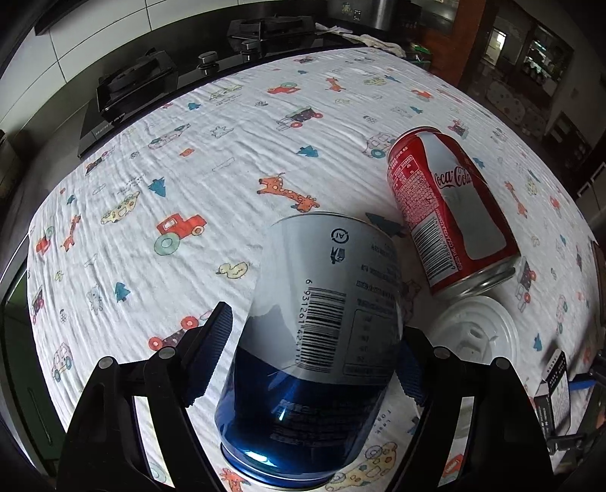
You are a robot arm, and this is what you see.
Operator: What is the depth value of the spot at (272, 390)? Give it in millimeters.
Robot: 64
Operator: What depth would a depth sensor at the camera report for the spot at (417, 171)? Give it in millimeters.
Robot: 124
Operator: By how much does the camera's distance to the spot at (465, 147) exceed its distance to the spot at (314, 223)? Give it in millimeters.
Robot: 133
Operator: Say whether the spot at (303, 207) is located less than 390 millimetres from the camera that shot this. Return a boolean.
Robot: True
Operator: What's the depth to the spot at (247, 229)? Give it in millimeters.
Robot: 159
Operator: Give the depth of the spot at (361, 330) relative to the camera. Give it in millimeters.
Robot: 70
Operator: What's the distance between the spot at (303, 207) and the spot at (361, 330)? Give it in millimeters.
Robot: 114
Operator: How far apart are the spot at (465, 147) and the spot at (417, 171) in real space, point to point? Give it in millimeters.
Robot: 176
